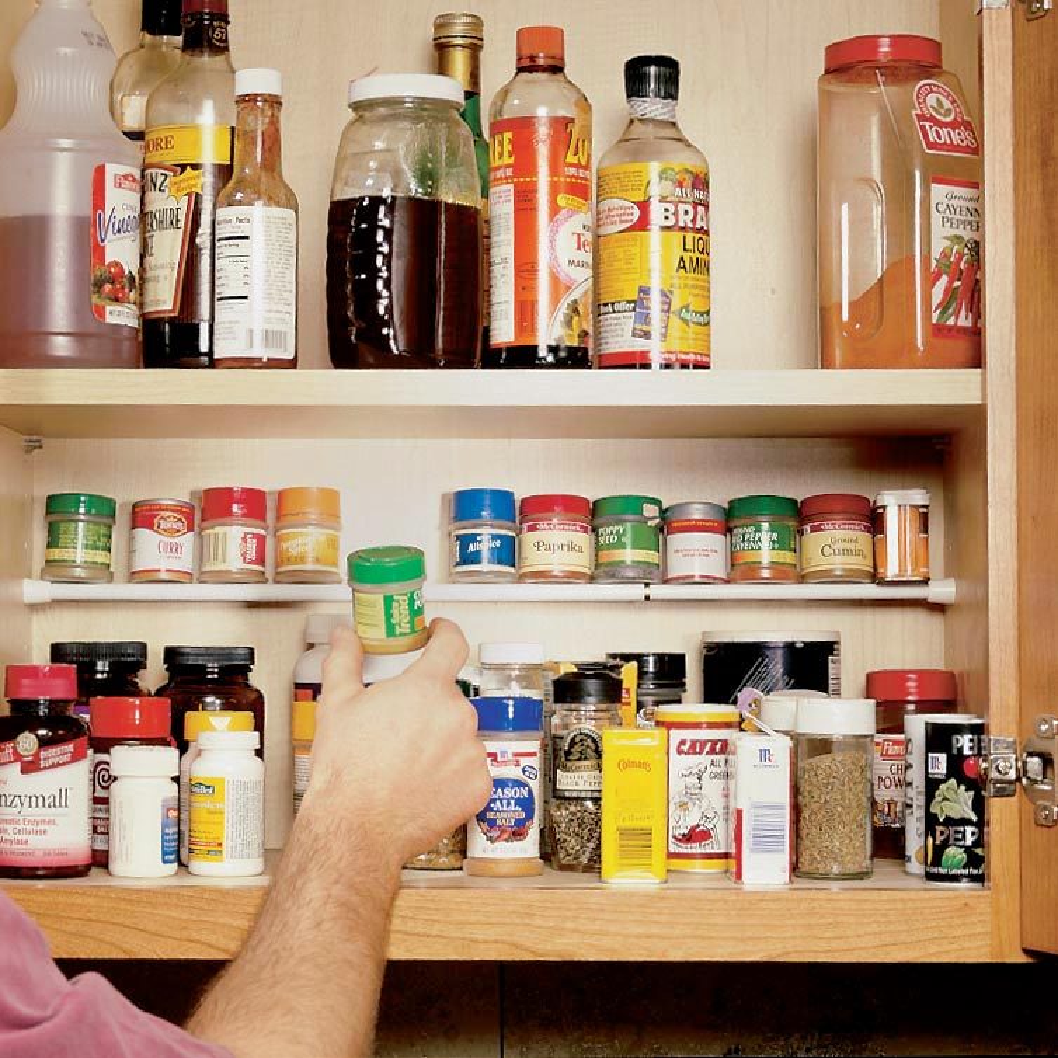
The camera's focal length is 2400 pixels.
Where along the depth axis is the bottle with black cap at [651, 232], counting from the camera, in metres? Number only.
1.495
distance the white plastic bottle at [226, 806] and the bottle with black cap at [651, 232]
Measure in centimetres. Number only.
44.0
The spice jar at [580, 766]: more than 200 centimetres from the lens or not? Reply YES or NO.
NO
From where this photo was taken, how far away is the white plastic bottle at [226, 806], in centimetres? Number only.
145.4
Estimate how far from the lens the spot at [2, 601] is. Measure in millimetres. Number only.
1559
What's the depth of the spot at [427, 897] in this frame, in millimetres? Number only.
1416
